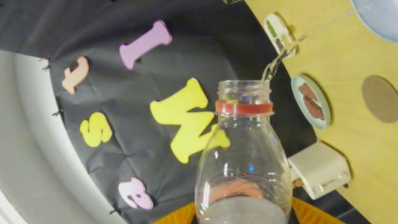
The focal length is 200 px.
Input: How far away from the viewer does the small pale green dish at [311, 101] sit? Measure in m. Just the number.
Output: 0.513
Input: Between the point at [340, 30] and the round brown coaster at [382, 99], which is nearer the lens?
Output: round brown coaster at [382, 99]
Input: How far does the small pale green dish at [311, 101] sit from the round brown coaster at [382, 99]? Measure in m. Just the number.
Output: 0.280
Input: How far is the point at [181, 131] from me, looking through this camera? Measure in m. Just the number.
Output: 0.897
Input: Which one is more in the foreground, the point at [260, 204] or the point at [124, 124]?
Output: point at [260, 204]
